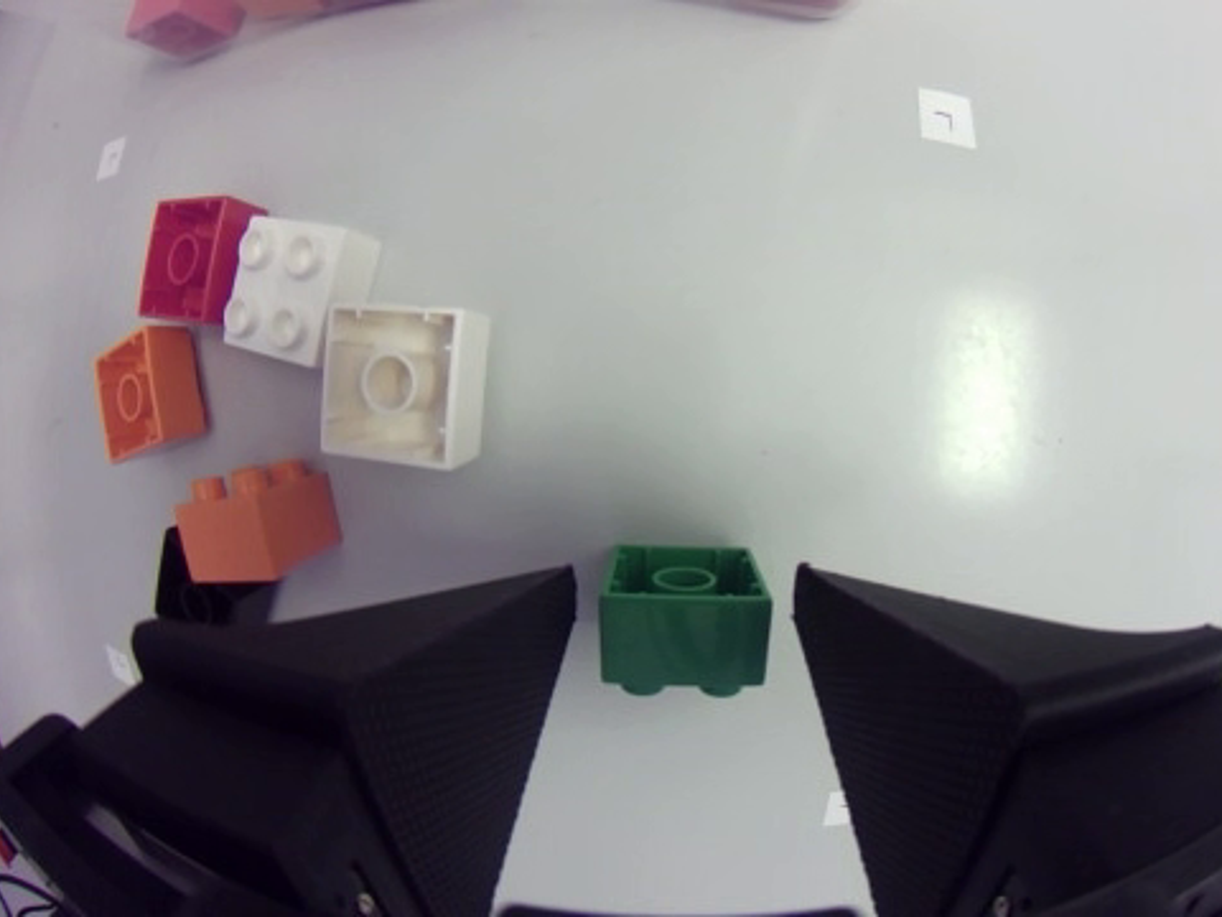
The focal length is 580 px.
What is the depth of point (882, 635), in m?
0.079
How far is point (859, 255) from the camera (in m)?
0.127
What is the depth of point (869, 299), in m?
0.128
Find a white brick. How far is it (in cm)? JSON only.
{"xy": [400, 383], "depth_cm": 10.8}
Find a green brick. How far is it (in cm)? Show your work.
Location: (683, 620)
Endpoints: (599, 621), (770, 621)
Size in pixels = 770 − 599 = 171 px
Physical size ≈ 3.4 cm
Distance = focal length × physical size / size in pixels = 580 × 3.4 / 171 = 11.5 cm
